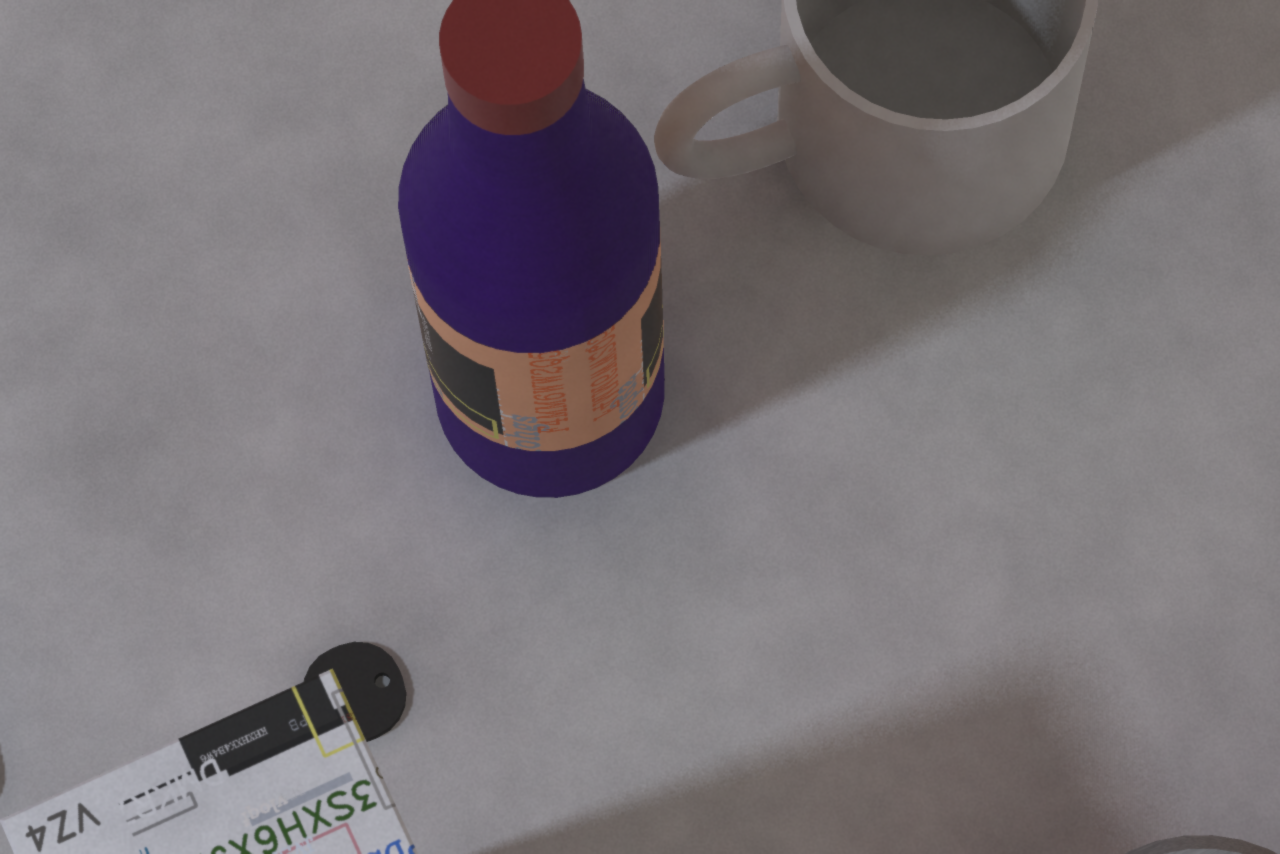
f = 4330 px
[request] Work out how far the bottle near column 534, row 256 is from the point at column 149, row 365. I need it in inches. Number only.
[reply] 8
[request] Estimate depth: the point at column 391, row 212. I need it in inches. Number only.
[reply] 45
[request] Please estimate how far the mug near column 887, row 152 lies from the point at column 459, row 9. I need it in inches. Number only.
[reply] 8
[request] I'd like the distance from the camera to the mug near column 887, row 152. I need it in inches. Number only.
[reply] 42
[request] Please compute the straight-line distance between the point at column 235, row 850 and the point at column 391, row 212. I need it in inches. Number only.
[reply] 12
